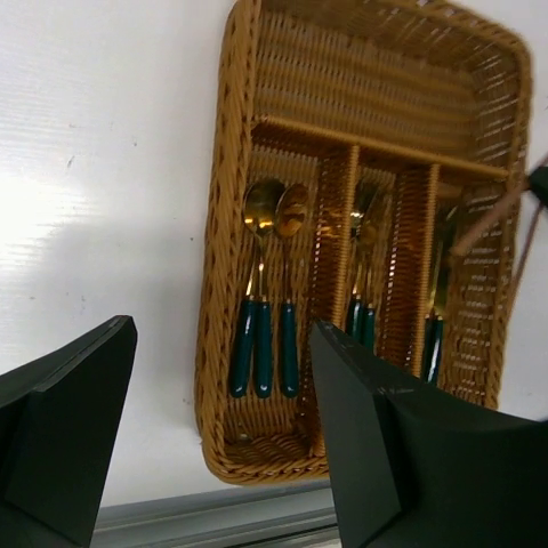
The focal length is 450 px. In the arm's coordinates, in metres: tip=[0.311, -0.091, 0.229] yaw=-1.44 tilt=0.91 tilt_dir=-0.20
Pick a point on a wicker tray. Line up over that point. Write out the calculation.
Wicker tray: at (401, 94)
Where the gripper would land: (124, 289)
Gap right in the image ≈ 0.255 m
Gap up in the image ≈ 0.183 m
Image right, in the arm's axes = (cos(yaw), sin(yaw)) = (cos(-1.44), sin(-1.44)) = (0.130, -0.991)
Image up, in the arm's axes = (-sin(yaw), cos(yaw)) = (0.991, 0.130)
Move = gap right × image right + gap up × image up = 0.255 × (0.130, -0.991) + 0.183 × (0.991, 0.130) = (0.215, -0.229) m
New position = tip + move = (0.311, -0.091) + (0.215, -0.229) = (0.526, -0.320) m
Distance to move = √(0.215² + (-0.229)²) = 0.314 m
Lined up to begin with (within 0.02 m)? 0.314 ≥ 0.02, so no
